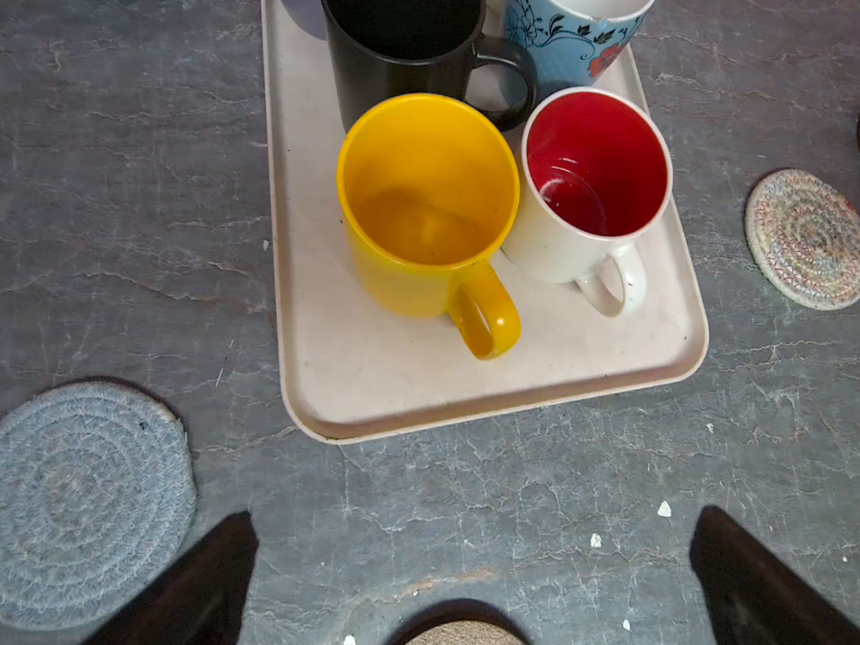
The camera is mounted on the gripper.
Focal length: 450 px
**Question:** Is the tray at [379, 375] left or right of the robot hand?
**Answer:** left

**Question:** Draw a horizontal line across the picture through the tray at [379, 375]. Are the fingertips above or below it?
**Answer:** below

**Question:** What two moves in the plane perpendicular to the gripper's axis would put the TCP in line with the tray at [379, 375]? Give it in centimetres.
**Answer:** left by 5.3 centimetres; down by 7.8 centimetres

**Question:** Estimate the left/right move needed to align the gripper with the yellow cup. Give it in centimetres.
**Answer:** left by 2.3 centimetres

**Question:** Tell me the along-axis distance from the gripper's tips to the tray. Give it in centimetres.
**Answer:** roughly 15.3 centimetres

